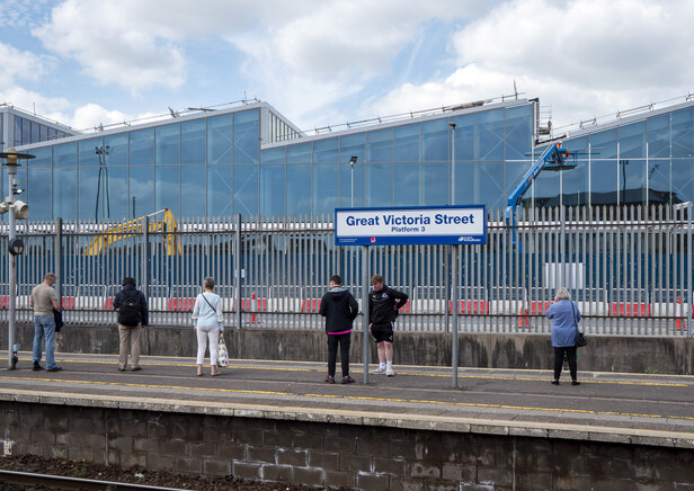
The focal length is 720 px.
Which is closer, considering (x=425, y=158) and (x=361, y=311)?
(x=361, y=311)

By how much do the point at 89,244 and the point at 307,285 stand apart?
4.99m

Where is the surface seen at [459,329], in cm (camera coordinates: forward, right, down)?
(1302, 202, 151)

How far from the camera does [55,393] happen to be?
371 inches

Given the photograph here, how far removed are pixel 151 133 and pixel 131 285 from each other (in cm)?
2839

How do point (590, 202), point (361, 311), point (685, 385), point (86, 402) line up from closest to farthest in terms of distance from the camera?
point (86, 402), point (685, 385), point (361, 311), point (590, 202)

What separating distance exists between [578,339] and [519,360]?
202 centimetres

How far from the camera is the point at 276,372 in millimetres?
12097

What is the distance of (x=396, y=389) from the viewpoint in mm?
10242

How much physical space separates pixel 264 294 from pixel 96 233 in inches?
164

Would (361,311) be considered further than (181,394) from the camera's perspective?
Yes

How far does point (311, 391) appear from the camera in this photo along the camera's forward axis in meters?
10.1

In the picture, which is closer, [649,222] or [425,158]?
[649,222]

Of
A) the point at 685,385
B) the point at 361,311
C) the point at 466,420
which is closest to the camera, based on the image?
the point at 466,420

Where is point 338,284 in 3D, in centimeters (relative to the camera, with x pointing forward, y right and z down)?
(1104, -13, 59)

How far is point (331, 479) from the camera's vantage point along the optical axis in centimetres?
813

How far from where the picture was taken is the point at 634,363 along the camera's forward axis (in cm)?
1216

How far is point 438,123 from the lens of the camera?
1423 inches

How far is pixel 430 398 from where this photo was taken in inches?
371

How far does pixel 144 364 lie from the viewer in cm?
1324

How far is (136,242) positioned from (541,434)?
33.2 ft

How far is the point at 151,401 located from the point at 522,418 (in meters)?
4.41

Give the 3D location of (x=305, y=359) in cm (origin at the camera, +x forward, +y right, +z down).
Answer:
(1369, -78, 217)
